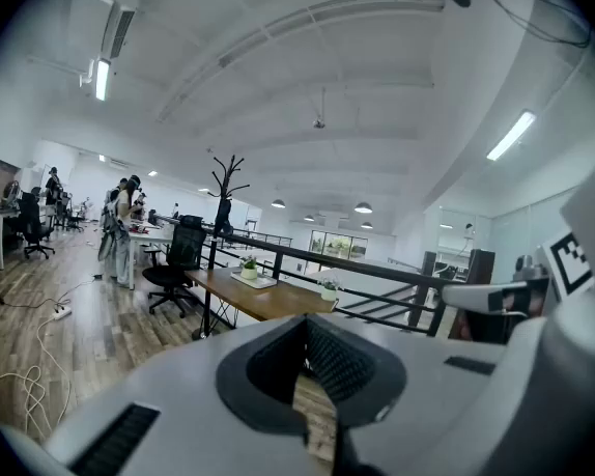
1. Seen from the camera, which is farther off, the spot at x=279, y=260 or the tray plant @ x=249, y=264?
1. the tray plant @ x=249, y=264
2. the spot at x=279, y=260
2
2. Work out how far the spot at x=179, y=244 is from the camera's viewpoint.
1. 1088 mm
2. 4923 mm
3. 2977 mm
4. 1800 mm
4
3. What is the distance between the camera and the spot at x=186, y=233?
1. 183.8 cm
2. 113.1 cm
1
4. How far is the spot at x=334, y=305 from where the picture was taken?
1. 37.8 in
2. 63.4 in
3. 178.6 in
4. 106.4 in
1
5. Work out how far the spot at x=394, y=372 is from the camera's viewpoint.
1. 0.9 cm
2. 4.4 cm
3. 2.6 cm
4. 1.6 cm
2
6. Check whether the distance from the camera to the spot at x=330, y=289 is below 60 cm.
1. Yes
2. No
2
